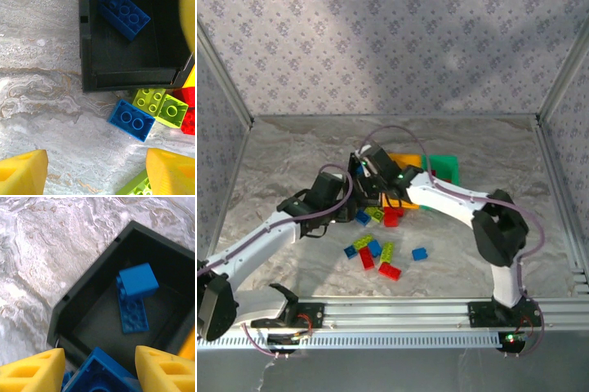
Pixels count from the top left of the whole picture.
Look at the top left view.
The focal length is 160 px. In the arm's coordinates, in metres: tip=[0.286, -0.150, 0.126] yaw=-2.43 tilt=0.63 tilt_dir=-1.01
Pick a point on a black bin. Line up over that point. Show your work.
Black bin: pixel (133, 76)
Spot straight below the gripper: (86, 141)
Error right in the image ≈ 0.049 m
Error up in the image ≈ 0.072 m
Image right, in the arm's axes = (cos(yaw), sin(yaw)) = (cos(-2.43), sin(-2.43)) = (-0.757, -0.653)
Image up, in the arm's axes = (-sin(yaw), cos(yaw)) = (0.653, -0.757)
Move = error right × image right + error up × image up = 0.049 × (-0.757, -0.653) + 0.072 × (0.653, -0.757) = (0.010, -0.087) m
Target = tip + move = (0.286, -0.150) + (0.010, -0.087) = (0.296, -0.237) m
Distance to move = √(0.010² + (-0.087)²) = 0.088 m
Lined up before the move (within 0.02 m)? 0.088 ≥ 0.02, so no
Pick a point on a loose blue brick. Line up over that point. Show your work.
Loose blue brick: pixel (131, 120)
Spot straight below the gripper: (86, 141)
Error right in the image ≈ 0.054 m
Error up in the image ≈ 0.026 m
Image right, in the arm's axes = (cos(yaw), sin(yaw)) = (cos(-2.43), sin(-2.43)) = (-0.757, -0.653)
Image up, in the arm's axes = (-sin(yaw), cos(yaw)) = (0.653, -0.757)
Move = error right × image right + error up × image up = 0.054 × (-0.757, -0.653) + 0.026 × (0.653, -0.757) = (-0.024, -0.055) m
Target = tip + move = (0.286, -0.150) + (-0.024, -0.055) = (0.262, -0.205) m
Distance to move = √((-0.024)² + (-0.055)²) = 0.060 m
Lined up before the move (within 0.02 m)? 0.060 ≥ 0.02, so no
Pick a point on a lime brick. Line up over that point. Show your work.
Lime brick: pixel (136, 187)
Spot straight below the gripper: (86, 141)
Error right in the image ≈ 0.056 m
Error up in the image ≈ -0.051 m
Image right, in the arm's axes = (cos(yaw), sin(yaw)) = (cos(-2.43), sin(-2.43)) = (-0.757, -0.653)
Image up, in the arm's axes = (-sin(yaw), cos(yaw)) = (0.653, -0.757)
Move = error right × image right + error up × image up = 0.056 × (-0.757, -0.653) + (-0.051) × (0.653, -0.757) = (-0.076, 0.002) m
Target = tip + move = (0.286, -0.150) + (-0.076, 0.002) = (0.210, -0.148) m
Distance to move = √((-0.076)² + 0.002²) = 0.076 m
Lined up before the move (within 0.02 m)? 0.076 ≥ 0.02, so no
